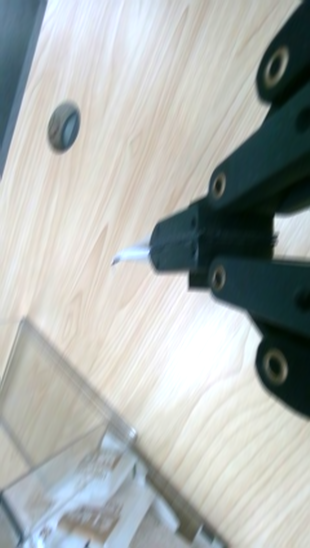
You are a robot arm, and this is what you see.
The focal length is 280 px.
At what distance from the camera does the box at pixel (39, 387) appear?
Around 31.5 cm.

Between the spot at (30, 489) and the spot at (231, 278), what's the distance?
Roughly 19.7 cm in a straight line.

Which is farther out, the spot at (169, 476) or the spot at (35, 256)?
Looks like the spot at (35, 256).

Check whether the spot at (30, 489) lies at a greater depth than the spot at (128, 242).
no

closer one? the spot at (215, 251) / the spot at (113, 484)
That would be the spot at (215, 251).

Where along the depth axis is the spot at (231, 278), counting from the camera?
Close to 6.8 cm.

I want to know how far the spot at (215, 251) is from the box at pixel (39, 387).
Around 30.6 cm.

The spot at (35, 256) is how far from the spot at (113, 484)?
Around 22.9 cm.

